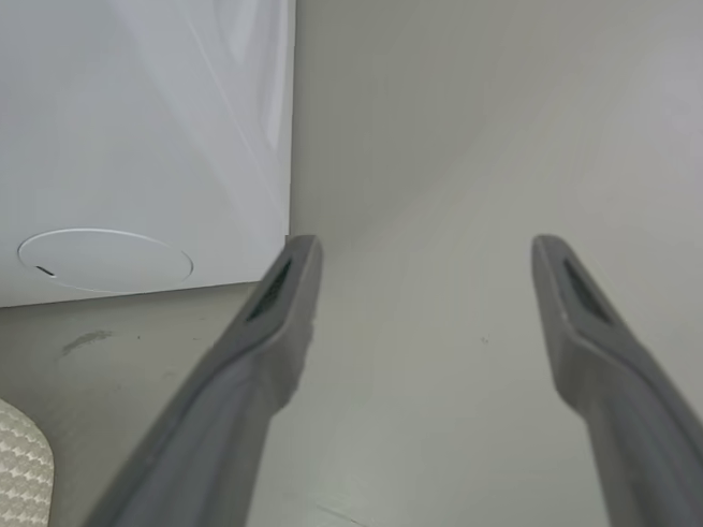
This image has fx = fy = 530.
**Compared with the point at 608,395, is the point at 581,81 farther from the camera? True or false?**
true

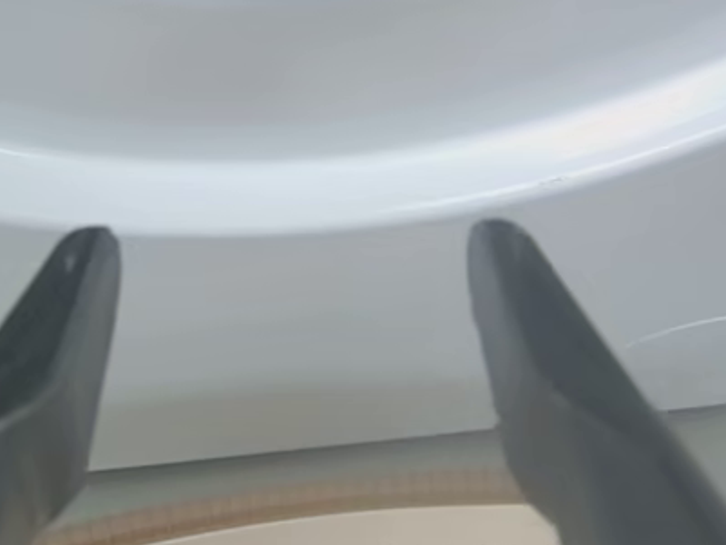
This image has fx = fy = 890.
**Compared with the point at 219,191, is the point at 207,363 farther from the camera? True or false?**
true

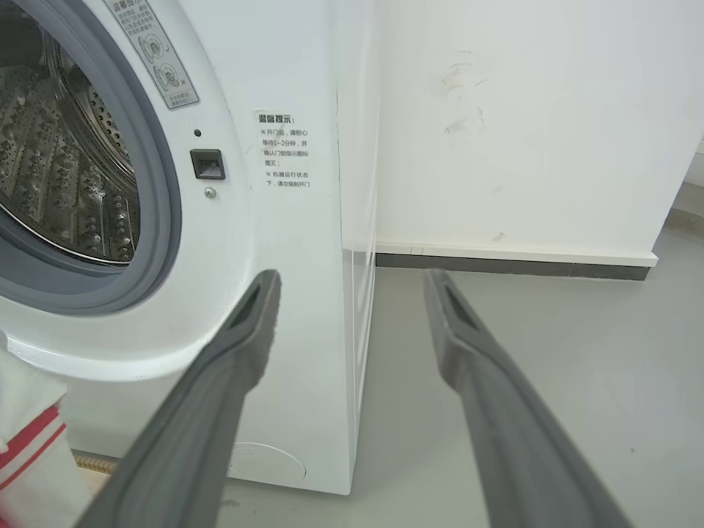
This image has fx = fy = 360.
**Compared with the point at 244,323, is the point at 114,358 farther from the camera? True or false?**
true

